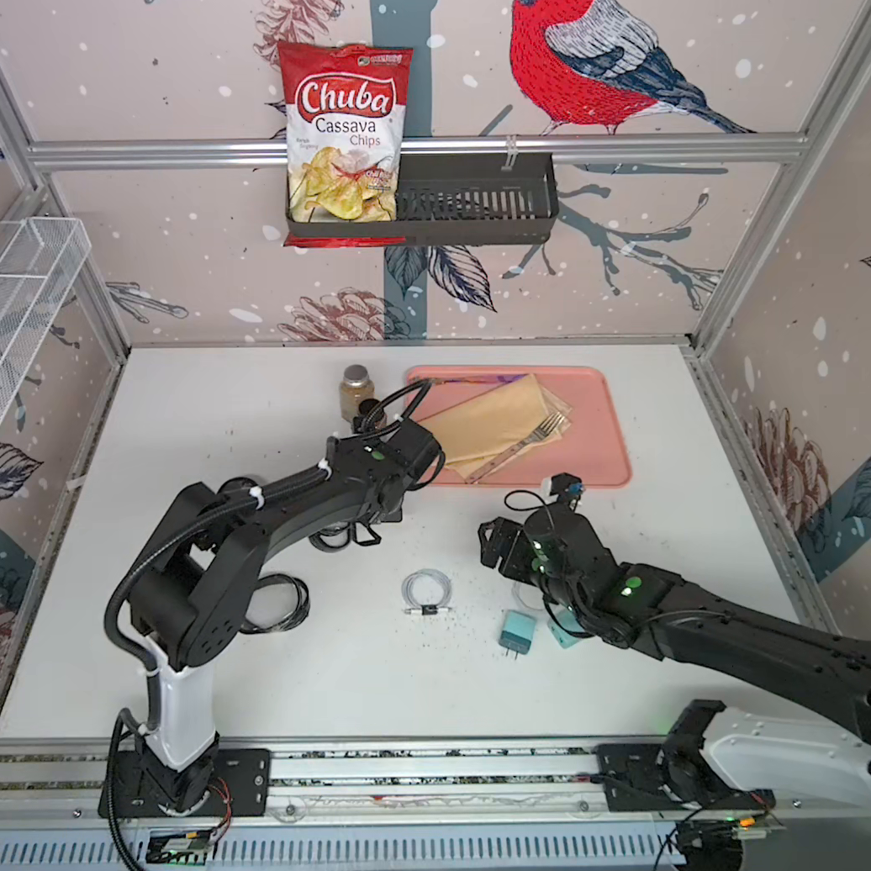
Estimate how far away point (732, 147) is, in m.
0.94
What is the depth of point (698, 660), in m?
0.56
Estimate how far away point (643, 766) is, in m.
0.75
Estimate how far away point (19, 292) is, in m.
0.88
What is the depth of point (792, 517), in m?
1.01
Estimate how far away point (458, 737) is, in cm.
79.2
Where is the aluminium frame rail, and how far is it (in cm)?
(44, 154), 93.1 cm
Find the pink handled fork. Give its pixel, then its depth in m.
(556, 421), 1.076 m
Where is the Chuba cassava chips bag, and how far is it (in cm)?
(344, 120), 83.9 cm
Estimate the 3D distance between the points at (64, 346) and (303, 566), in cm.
59.2
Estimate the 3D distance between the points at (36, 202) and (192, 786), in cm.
85.0
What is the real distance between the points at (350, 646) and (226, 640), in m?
0.37
